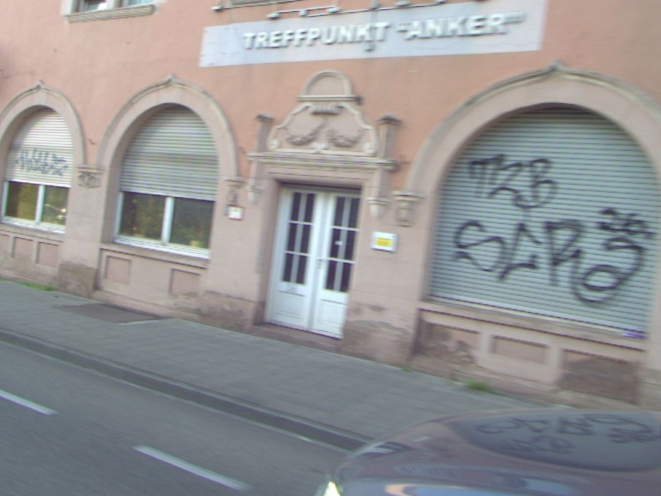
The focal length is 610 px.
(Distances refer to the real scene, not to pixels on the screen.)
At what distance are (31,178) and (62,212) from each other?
1.09 metres

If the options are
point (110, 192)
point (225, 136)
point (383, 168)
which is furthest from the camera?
point (110, 192)

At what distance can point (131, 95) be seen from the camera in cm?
1077

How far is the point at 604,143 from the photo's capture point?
728cm

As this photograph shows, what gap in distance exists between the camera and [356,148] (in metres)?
8.50

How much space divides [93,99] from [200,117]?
108 inches

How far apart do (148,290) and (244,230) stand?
7.56 feet

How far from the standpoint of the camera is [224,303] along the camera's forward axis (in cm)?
944

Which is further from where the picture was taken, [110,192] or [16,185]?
[16,185]

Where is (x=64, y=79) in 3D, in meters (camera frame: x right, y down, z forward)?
(-5.23, -3.18, 11.68)

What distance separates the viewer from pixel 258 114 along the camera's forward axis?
9346 millimetres

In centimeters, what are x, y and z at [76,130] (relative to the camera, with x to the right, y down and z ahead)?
(-490, -217, 1143)

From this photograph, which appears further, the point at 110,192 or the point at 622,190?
the point at 110,192

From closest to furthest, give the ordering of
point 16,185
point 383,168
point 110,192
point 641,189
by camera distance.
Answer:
point 641,189, point 383,168, point 110,192, point 16,185

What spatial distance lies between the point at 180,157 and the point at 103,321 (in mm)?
3065

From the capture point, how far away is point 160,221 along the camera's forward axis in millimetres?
10941

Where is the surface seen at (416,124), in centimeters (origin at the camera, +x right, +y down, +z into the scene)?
(112, -157, 810)

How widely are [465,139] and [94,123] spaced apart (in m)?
7.09

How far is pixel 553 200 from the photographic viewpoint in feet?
24.6

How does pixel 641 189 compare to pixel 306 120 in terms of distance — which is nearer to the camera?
pixel 641 189

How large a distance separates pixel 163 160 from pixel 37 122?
12.8 ft

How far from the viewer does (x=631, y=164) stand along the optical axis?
23.4ft

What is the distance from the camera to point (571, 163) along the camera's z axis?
24.3ft
